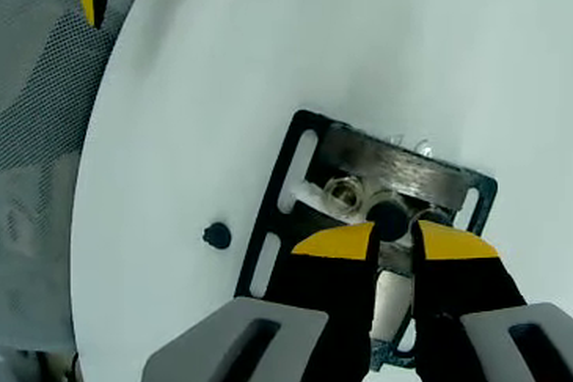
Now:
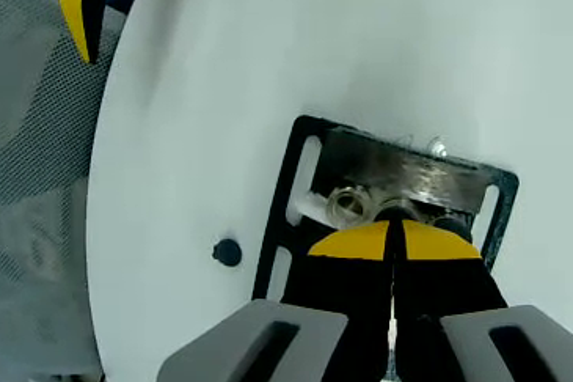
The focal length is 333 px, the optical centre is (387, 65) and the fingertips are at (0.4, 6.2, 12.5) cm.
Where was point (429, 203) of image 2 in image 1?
[416, 197]
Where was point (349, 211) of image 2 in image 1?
[341, 201]
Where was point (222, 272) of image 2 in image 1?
[211, 254]
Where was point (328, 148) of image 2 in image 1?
[325, 142]
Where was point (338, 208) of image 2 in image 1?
[332, 197]
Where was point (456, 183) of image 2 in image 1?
[441, 181]
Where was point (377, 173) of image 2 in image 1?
[371, 167]
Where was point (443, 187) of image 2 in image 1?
[430, 184]
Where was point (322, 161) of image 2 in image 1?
[318, 153]
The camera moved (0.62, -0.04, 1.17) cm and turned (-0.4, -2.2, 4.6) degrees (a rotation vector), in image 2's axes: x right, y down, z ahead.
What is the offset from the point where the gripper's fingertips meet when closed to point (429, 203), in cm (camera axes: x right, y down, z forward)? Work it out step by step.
Match in image 1: (416, 197)
Lens distortion: small
Without the rotation = (416, 197) rotated by (0.4, 2.2, -4.6) degrees = (439, 192)
Parallax in y = 192 - 203 = -11 px
Pixels from centre = 192 - 65 = 127 px
Depth = (focal length × move down - pixels from centre × move ahead) / parallax = (333 × (-0.04) - 127 × 1.17) / (-11) = (-13.32 - 148.59) / (-11) = -161.91 / (-11) = 14.7 cm
Right of the camera ≈ 2.0 cm
Down from the camera ≈ 6.5 cm
Offset = (right, down, depth) - fingertips = (2.0, 6.5, 14.7) - (0.4, 6.2, 12.5) = (1.6, 0.3, 2.2) cm
Between the fingers? no
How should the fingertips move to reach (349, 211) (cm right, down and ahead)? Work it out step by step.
Match in image 1: (341, 201)
Lens distortion: small
Without the rotation = (341, 201) rotated by (0.4, 2.2, -4.6) degrees = (365, 200)
Parallax in x = 365 - 349 = 16 px
Pixels from centre = 365 - 387 = -22 px
Depth = (focal length × move right - pixels from centre × move ahead) / parallax = (333 × 0.62 - (-22) × 1.17) / 16 = (206.46 - (-25.74)) / 16 = 232.2 / 16 = 14.5 cm
Right of the camera ≈ -1.8 cm
Down from the camera ≈ 6.8 cm
Offset = (right, down, depth) - fingertips = (-1.8, 6.8, 14.5) - (0.4, 6.2, 12.5) = (-2.2, 0.6, 2.0) cm
Between the fingers? no
